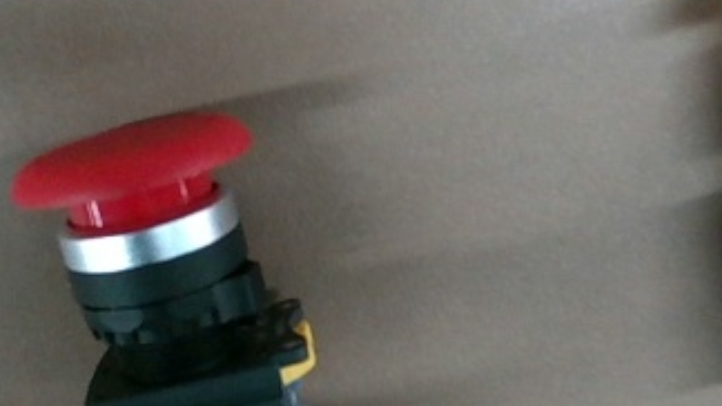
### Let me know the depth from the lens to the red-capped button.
129 mm

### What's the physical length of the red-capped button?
35 mm

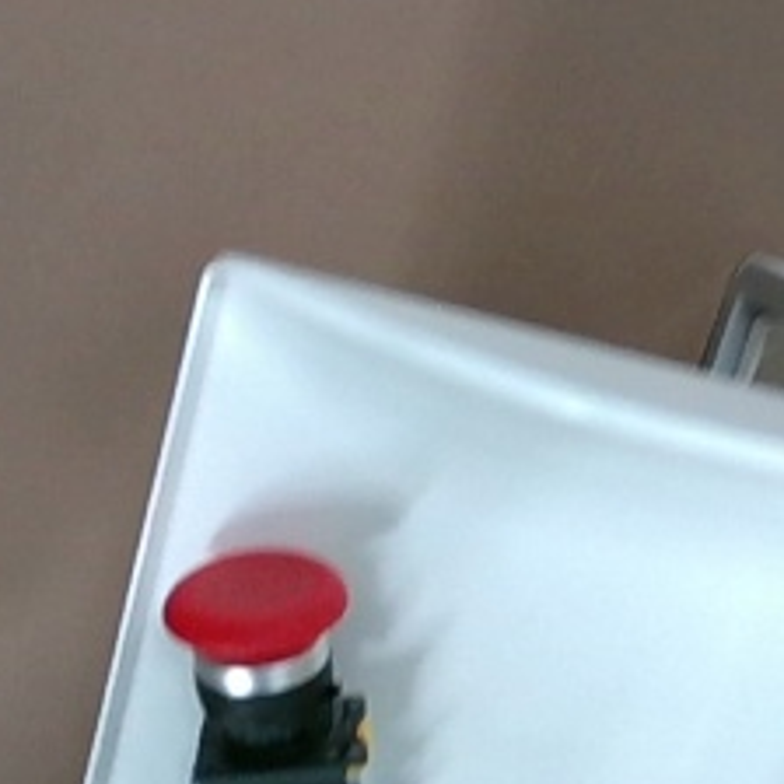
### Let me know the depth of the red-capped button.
279 mm

